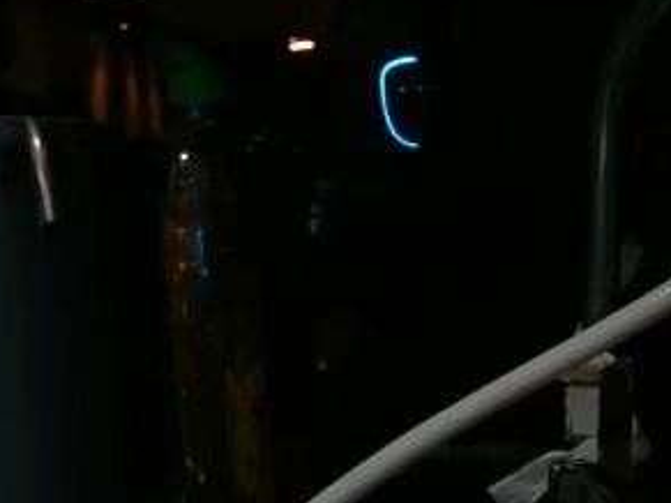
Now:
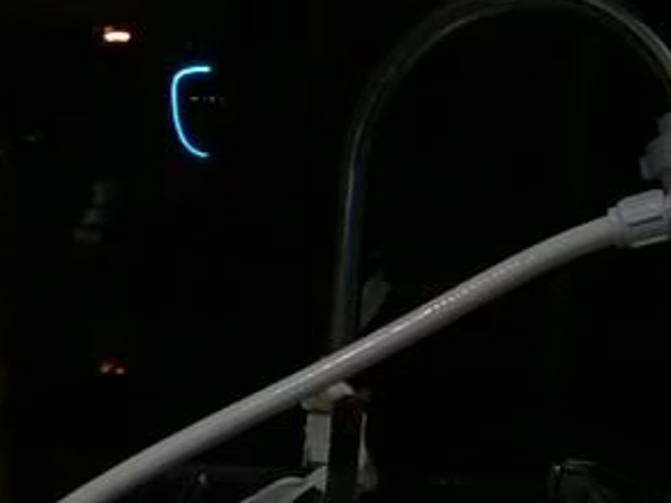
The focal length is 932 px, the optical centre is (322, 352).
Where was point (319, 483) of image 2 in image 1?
[589, 455]
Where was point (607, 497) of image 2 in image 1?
on the gripper
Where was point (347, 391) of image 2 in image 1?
[611, 361]
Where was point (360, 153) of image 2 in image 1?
[612, 109]
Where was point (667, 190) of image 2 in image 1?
out of view
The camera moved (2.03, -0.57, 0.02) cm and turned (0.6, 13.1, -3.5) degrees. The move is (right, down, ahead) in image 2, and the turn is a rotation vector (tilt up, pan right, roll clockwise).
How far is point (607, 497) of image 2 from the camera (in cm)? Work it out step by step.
In image 1: it moves with the camera, so can't triangulate
Depth by eye ≈ 9.4 cm
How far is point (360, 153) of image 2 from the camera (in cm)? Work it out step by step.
In image 1: (612, 109)
Lens distortion: small
Without the rotation = (612, 109) rotated by (-0.6, -13.1, 3.5) degrees = (403, 141)
Shift in x = 403 - 360 = 43 px
Pixels from centre = 403 - 322 = 81 px
Depth = (focal length × move right - pixels from centre × move ahead) / shift = (932 × 2.03 - 81 × 0.02) / 43 = (1891.96 - 1.62) / 43 = 1890.34 / 43 = 44.0 cm
